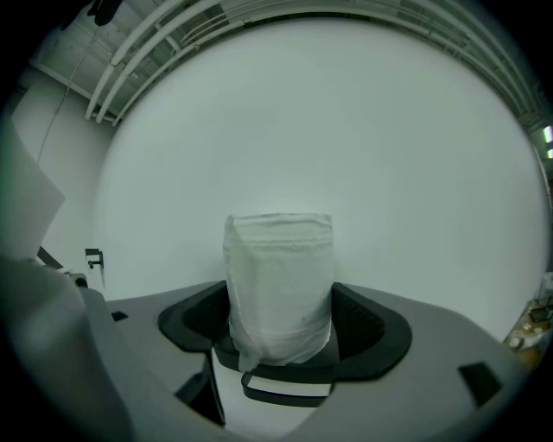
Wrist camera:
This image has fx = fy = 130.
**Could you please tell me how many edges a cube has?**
Twelve edges.

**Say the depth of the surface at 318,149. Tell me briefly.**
It's about 16.4 cm away.

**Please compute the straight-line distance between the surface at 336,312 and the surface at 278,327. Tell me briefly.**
Just about 3.8 cm.

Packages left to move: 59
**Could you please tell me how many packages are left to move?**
There are 59 packages left to move.

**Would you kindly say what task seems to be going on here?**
The gripper seems to be holding a white package, perhaps to move it somewhere.

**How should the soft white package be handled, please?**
Please grip it gently but firmly so that it doesn't get crushed or slip.

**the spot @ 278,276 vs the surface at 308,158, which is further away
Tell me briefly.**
The surface at 308,158 is further away.

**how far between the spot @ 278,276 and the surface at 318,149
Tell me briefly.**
I'd say 17.1 cm.

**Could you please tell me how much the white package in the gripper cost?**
Sorry, the photo can't show that.

